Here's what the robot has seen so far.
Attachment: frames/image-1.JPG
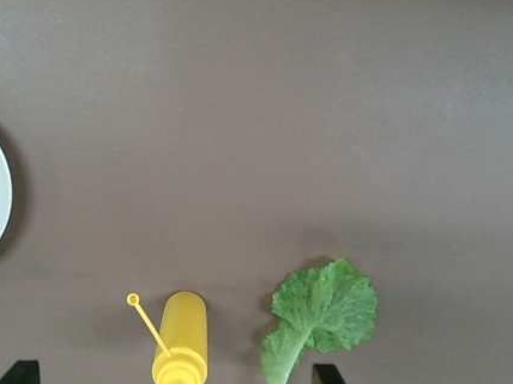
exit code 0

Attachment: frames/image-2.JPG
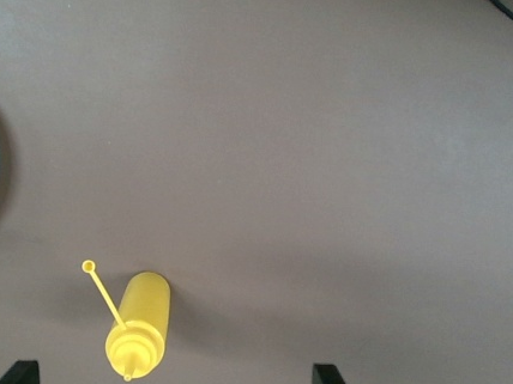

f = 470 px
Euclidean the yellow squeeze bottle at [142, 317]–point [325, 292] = 22.0 cm
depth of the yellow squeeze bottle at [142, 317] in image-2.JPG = 37.6 cm
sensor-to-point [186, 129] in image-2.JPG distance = 48.0 cm
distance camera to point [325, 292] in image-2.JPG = 51.6 cm
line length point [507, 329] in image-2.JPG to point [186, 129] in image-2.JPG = 42.4 cm
